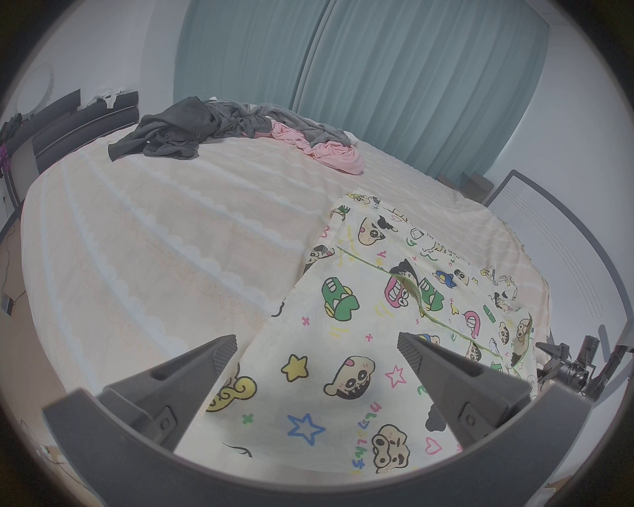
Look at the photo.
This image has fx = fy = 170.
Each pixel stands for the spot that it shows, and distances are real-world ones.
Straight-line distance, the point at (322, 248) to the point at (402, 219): 21 centimetres.
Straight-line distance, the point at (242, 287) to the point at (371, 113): 151 centimetres.
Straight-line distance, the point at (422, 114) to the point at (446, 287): 145 centimetres.
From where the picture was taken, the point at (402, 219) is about 32 centimetres away.
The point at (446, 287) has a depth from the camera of 23 centimetres.
